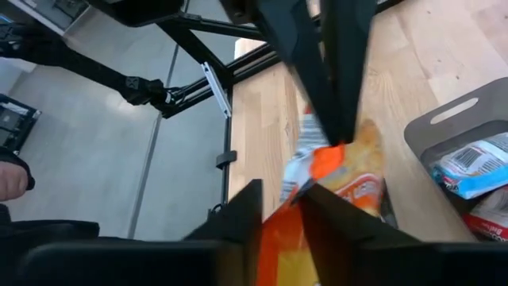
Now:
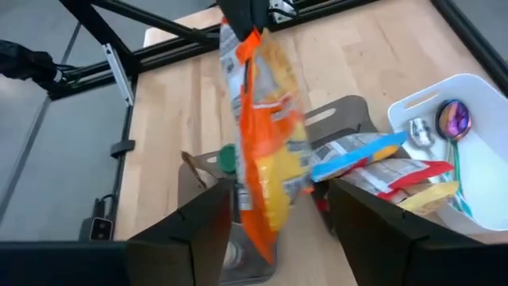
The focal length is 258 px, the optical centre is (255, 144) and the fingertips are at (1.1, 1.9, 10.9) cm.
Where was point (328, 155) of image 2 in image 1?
[477, 161]
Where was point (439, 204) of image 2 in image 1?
out of view
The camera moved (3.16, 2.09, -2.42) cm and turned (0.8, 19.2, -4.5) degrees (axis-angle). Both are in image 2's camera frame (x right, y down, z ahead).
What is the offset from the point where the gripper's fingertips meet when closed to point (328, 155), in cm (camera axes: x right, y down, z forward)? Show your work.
Match in image 1: (477, 161)
Lens distortion: small, but the shift is too small to rely on once the turn is undone
Depth ≈ 36.2 cm
Right of the camera = (x - centre x) · depth / focal length = (328 - 255) · 36.2 / 258 = 10.2 cm
Down from the camera = (y - centre y) · depth / focal length = (155 - 144) · 36.2 / 258 = 1.5 cm
From the fingertips = (right, down, depth) - fingertips = (10.2, 1.5, 36.2) - (1.1, 1.9, 10.9) = (9.1, -0.4, 25.3) cm
Between the fingers? no
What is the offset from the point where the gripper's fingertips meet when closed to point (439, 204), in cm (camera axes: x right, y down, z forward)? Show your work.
Match in image 1: out of view, so can't triangulate
Depth ≈ 26.5 cm
Right of the camera ≈ 19.2 cm
Down from the camera ≈ 6.3 cm
From the fingertips = (right, down, depth) - fingertips = (19.2, 6.3, 26.5) - (1.1, 1.9, 10.9) = (18.1, 4.4, 15.6) cm
Between the fingers? no
